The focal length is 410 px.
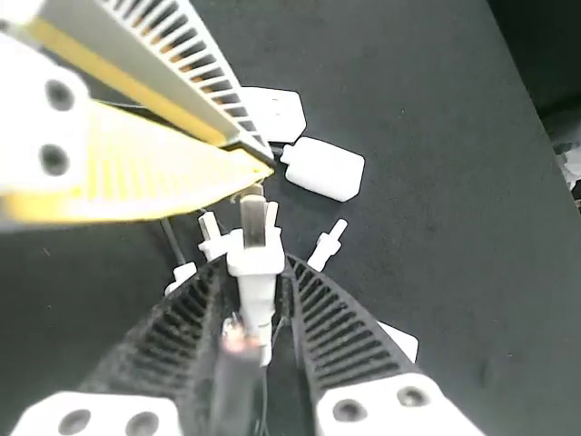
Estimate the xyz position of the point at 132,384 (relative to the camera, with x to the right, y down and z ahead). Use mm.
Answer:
(-29, 33, 79)

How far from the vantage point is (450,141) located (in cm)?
36.7

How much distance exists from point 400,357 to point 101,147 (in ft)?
0.240

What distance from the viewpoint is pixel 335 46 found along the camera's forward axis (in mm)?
339

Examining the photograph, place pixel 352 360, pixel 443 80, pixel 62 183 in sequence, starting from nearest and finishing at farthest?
pixel 62 183 < pixel 352 360 < pixel 443 80

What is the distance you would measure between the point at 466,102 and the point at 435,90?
0.120 ft

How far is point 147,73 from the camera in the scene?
0.329ft

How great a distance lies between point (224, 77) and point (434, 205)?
0.884ft

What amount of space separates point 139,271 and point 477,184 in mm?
293

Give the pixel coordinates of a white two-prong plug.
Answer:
[250,244]

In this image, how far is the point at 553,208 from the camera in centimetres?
40.2

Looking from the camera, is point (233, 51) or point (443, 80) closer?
point (233, 51)

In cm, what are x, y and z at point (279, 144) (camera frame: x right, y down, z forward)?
(-0.4, -4.7, 28.6)

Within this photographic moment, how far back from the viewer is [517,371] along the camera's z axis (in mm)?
334

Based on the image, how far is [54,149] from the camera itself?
0.204 ft

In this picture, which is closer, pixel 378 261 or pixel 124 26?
pixel 124 26

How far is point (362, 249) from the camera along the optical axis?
0.301 metres

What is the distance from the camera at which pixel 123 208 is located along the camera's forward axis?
7.6 centimetres
